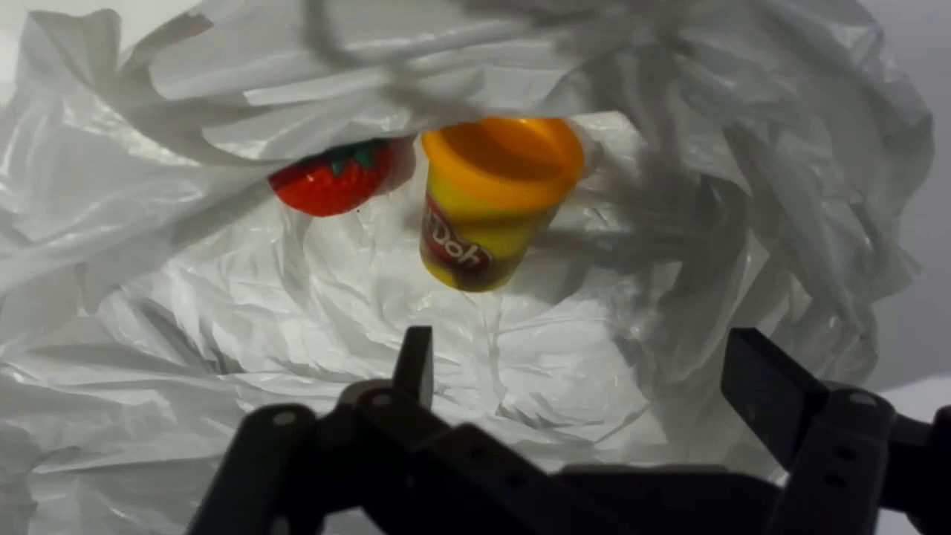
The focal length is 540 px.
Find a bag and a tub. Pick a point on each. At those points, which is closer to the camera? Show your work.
Bag: at (134, 192), depth: about 12.3 cm
Tub: at (493, 215), depth: about 16.3 cm
Comparison: 12.3 < 16.3
Closer to the camera: bag
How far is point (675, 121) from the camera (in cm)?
13.5
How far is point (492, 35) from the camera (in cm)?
11.4
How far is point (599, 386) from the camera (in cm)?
25.6
